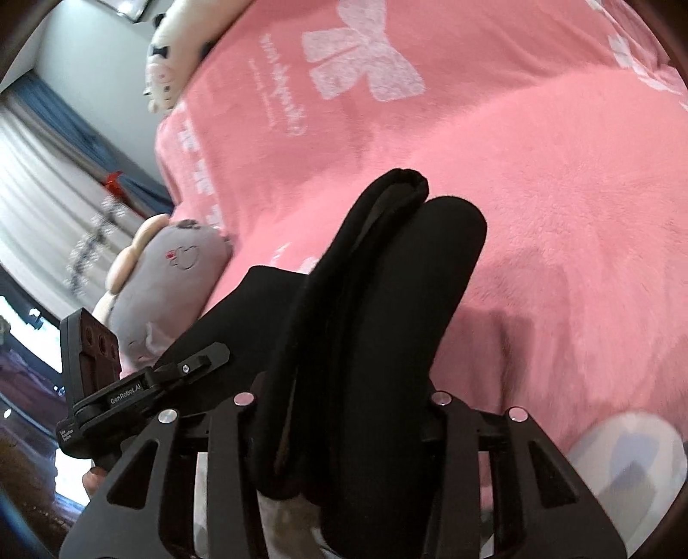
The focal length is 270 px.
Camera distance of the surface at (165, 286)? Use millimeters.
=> 542
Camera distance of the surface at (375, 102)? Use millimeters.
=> 424
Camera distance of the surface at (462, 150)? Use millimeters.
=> 316
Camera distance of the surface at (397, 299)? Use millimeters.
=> 90
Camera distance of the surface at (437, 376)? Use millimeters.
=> 182
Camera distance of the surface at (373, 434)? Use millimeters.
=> 70
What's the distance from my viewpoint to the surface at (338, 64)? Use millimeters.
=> 403
